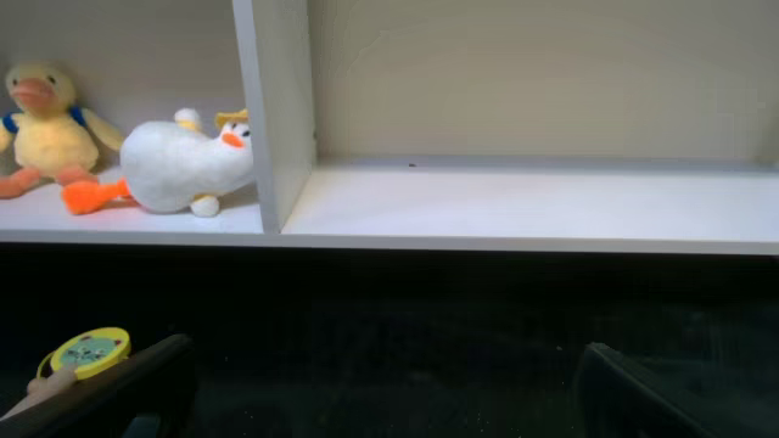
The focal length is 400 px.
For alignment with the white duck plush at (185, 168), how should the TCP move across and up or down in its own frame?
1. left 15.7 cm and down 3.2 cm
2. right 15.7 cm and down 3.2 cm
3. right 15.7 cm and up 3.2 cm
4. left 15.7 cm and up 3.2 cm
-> 1
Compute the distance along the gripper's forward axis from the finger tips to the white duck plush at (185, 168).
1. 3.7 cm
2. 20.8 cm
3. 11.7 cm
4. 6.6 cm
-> 2
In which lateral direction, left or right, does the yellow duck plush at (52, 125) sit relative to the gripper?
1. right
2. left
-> 2
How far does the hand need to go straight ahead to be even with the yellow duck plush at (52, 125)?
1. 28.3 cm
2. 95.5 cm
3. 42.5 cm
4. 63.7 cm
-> 1
